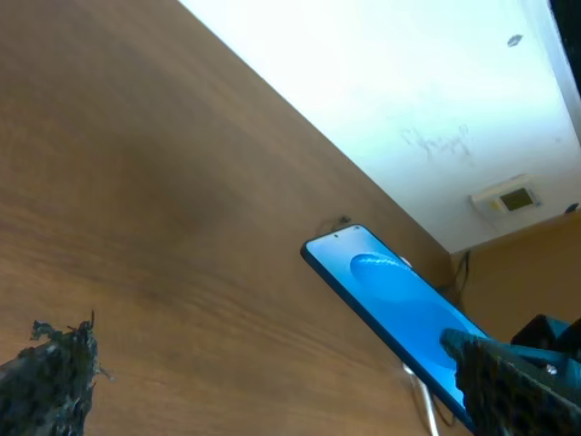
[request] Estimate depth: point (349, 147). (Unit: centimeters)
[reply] 77.4 centimeters
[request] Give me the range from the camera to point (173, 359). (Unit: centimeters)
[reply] 32.8 centimeters
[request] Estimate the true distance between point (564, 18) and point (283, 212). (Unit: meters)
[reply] 0.518 meters
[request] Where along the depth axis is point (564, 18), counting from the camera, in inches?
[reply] 23.4 inches
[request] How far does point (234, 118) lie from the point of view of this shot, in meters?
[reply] 0.534 meters
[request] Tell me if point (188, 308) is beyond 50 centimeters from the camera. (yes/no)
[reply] No
